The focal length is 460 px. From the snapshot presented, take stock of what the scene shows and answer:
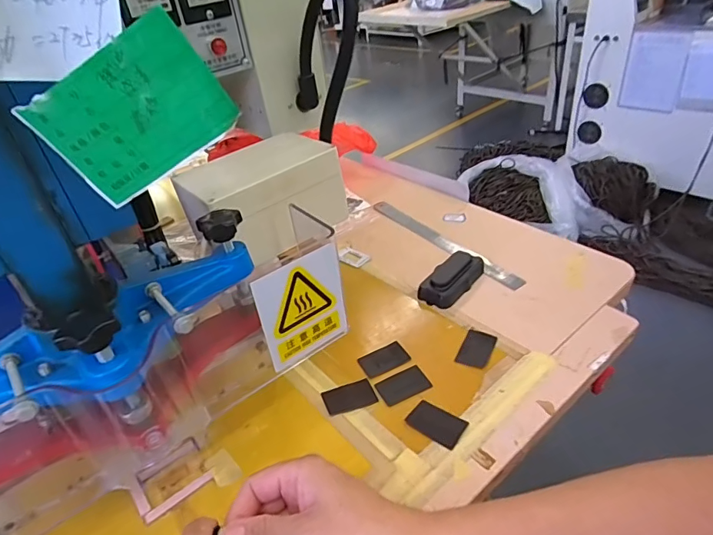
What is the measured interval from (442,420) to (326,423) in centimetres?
11.8

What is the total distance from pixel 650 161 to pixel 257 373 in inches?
90.94

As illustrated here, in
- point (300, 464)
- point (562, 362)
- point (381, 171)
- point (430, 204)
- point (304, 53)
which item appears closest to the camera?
point (300, 464)

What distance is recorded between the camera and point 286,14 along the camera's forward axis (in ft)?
1.807

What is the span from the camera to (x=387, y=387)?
50.6 centimetres

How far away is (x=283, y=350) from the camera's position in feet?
1.304

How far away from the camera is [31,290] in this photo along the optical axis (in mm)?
292

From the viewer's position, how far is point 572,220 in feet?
6.424

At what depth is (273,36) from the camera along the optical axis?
0.558m

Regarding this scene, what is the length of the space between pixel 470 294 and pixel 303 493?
366 mm

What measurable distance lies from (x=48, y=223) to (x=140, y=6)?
0.295 m

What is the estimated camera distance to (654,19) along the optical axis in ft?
6.759

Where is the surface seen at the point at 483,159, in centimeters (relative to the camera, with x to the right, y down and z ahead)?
(68.8, -58.4, 248.6)

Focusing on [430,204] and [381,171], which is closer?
[430,204]

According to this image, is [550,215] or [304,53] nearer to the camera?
[304,53]

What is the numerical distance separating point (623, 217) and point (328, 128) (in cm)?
198.9

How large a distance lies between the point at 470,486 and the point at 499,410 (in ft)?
0.287

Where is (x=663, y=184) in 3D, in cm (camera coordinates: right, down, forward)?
(143.3, -38.9, 214.5)

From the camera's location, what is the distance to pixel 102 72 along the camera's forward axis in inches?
8.88

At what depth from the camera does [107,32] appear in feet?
0.715

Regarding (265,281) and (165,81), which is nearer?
(165,81)

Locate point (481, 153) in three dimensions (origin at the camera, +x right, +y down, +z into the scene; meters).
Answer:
(0.676, -0.618, 2.487)

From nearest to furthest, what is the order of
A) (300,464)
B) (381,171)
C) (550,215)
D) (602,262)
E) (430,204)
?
(300,464), (602,262), (430,204), (381,171), (550,215)
